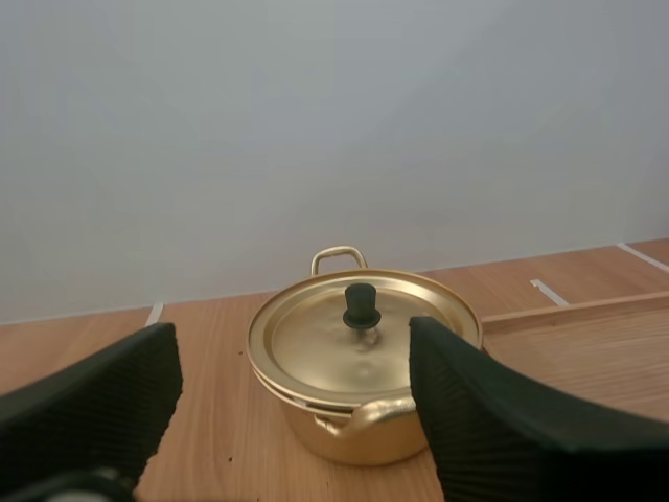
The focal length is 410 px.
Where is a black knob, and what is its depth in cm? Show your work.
Position in the image: (361, 305)
Edges: (361, 283), (361, 329)
Size in the image = 329 − 283 = 46 px
Physical size ≈ 3.3 cm
Distance from the camera = focal length × physical size / size in the image = 410 × 3.3 / 46 = 29.4 cm
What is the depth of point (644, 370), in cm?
32.6
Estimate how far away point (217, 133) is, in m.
0.423
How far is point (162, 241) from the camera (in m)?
0.461
